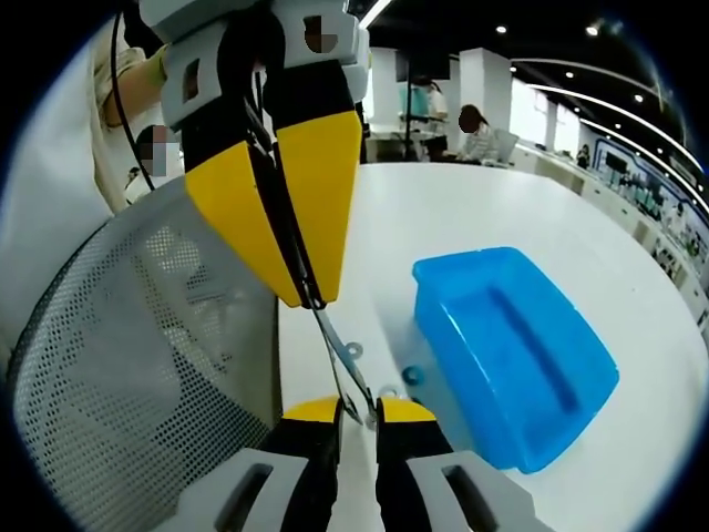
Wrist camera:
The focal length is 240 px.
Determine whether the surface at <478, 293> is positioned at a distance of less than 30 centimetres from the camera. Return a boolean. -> true
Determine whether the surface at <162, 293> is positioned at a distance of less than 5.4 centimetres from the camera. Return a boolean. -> false
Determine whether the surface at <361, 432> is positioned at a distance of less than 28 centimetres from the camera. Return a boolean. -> true
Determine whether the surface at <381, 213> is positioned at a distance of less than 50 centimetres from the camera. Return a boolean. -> true
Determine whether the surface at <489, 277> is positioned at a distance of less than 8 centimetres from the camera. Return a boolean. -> false
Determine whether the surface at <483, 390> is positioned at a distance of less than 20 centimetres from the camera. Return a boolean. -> true
